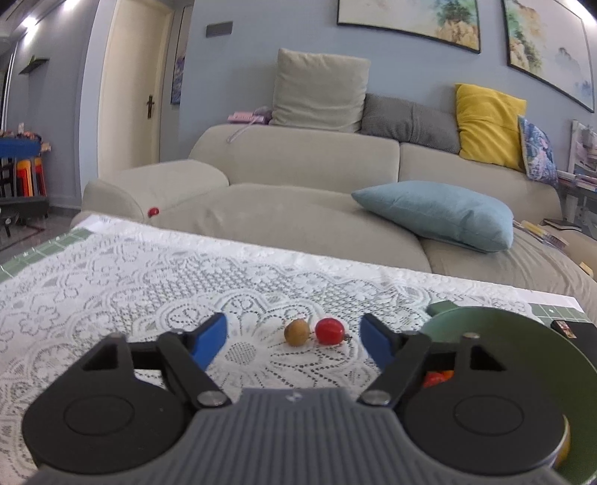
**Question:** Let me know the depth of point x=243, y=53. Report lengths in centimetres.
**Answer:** 123.7 cm.

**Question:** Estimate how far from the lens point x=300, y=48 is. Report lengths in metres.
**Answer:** 1.176 m.

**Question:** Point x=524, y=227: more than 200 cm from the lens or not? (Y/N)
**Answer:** N.

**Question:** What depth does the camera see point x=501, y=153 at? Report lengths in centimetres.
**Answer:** 101.1 cm.

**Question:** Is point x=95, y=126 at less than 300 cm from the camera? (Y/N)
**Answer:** Y.

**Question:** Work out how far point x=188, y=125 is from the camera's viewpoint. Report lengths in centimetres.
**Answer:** 143.7 cm.

